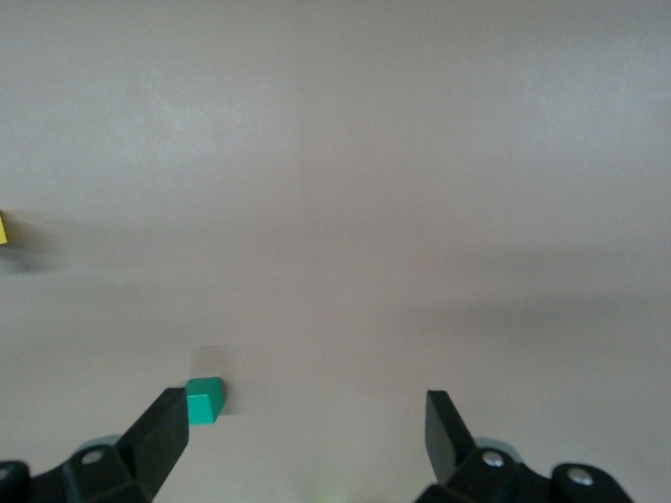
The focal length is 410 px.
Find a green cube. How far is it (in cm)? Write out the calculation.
Location: (206, 399)
Endpoints: (204, 378), (207, 424)
Size in the image = √((207 - 204)² + (424 - 378)²) = 46 px
Actual size ≈ 6.6 cm
Distance = focal length · actual size / size in the image = 410 · 6.6 / 46 = 58.8 cm
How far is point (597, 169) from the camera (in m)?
0.535
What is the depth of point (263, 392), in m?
0.623
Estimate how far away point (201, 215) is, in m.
0.568
